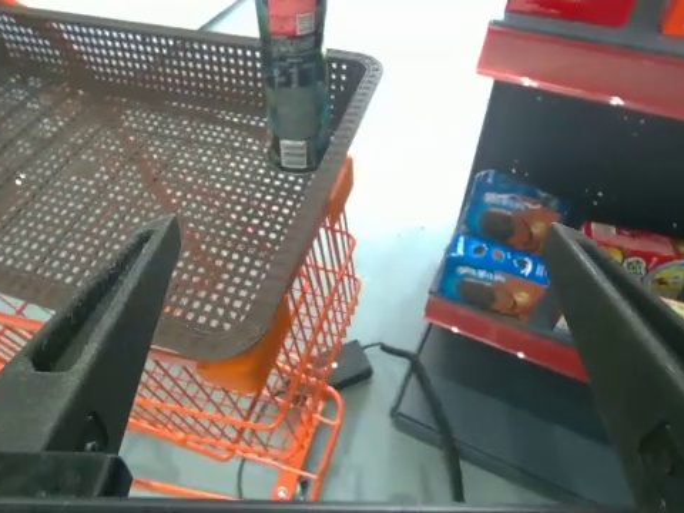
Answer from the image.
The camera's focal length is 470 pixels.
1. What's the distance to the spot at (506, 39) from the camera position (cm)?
Looks like 39.4 cm.
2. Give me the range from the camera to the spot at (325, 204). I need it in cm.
The spot at (325, 204) sits about 34.2 cm away.
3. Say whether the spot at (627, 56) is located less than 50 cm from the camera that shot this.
Yes
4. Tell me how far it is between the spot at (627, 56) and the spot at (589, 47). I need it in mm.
Somewhere around 29 mm.
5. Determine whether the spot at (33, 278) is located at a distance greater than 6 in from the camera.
Yes
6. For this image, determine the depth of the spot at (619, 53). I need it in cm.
Its depth is about 37.5 cm.
